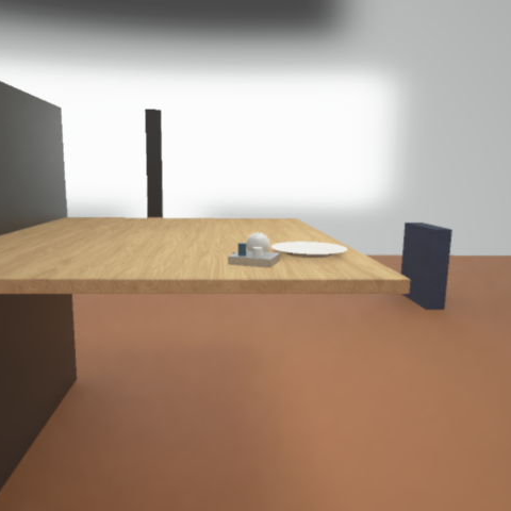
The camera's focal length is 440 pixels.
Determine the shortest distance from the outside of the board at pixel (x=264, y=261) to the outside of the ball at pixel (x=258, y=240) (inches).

0.5 in.

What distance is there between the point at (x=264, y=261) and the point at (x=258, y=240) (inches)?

4.4 in.

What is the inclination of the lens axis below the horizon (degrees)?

10 deg.

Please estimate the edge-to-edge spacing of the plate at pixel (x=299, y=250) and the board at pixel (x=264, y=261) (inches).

1.4 in.

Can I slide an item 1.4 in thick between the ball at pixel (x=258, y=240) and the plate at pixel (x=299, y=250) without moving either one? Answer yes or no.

No.

